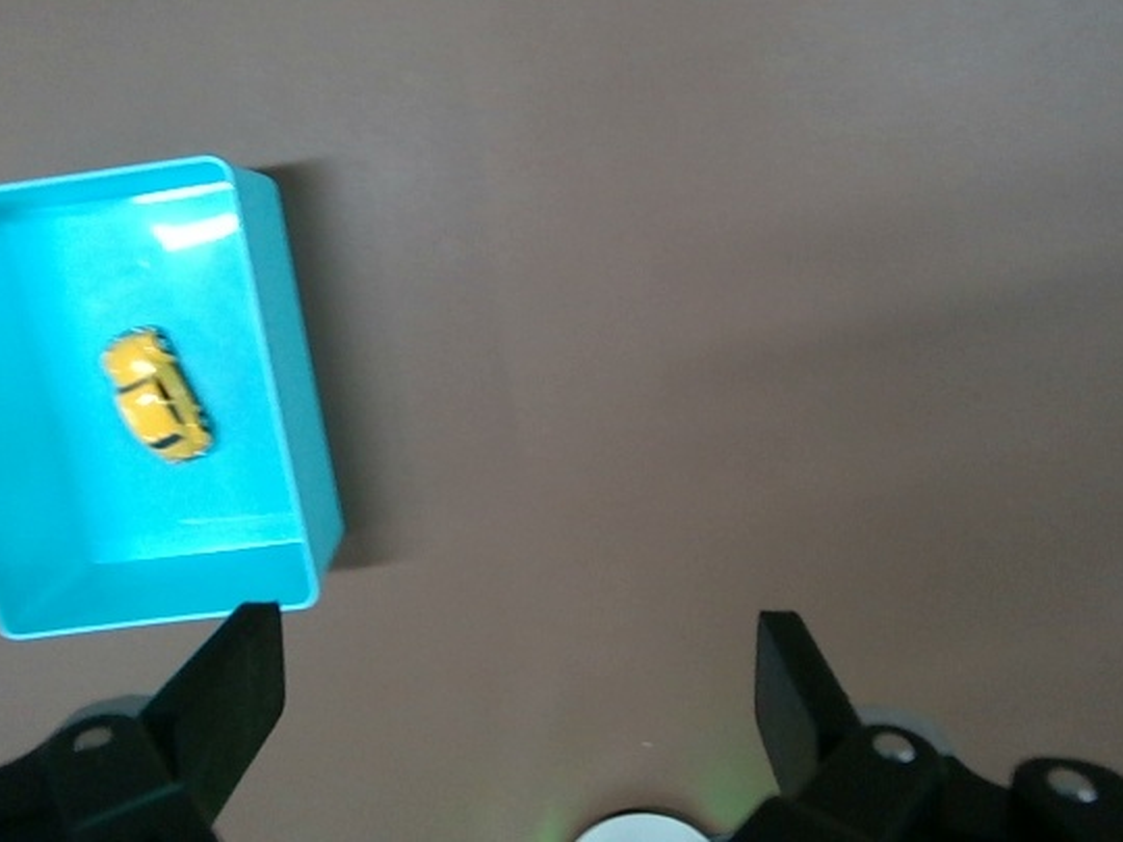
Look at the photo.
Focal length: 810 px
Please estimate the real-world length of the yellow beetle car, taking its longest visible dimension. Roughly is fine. Based on the photo, the length of the yellow beetle car is estimated at 112 mm.
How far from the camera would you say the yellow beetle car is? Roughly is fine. The yellow beetle car lies at roughly 628 mm from the camera.
